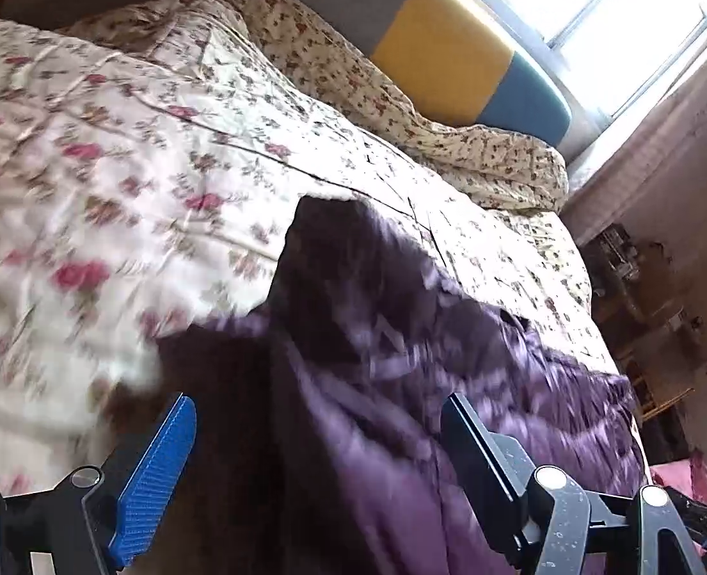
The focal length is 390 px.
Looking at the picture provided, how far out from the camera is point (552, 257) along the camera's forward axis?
3.574 ft

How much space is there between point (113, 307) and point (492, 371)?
0.662ft

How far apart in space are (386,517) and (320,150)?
1.249ft

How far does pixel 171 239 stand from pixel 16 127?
0.512ft

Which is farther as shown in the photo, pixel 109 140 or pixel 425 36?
pixel 425 36

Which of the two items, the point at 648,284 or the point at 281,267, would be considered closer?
the point at 281,267

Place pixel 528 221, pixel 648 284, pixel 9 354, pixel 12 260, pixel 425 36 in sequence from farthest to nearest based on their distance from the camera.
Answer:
pixel 648 284
pixel 528 221
pixel 425 36
pixel 12 260
pixel 9 354

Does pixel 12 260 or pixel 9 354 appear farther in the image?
pixel 12 260

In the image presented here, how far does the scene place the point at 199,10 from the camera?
1.778 feet

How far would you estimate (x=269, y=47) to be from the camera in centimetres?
79.1

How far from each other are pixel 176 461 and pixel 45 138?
0.248 m

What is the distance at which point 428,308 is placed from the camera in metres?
0.177

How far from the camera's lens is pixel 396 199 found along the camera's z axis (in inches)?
17.82

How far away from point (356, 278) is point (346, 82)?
0.867 meters

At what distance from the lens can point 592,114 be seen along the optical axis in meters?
1.334

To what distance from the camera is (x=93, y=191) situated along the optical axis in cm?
20.3

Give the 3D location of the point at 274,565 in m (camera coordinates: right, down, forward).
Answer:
(-0.032, 0.121, 0.139)

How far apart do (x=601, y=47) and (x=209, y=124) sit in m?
1.649

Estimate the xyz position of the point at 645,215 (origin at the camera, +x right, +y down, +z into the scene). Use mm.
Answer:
(1665, -415, 1768)

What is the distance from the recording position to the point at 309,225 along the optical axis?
16.4 centimetres

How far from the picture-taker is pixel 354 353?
5.71 inches

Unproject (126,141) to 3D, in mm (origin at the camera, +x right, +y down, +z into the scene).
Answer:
(-165, -110, 244)

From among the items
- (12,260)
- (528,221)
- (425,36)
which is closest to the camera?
(12,260)
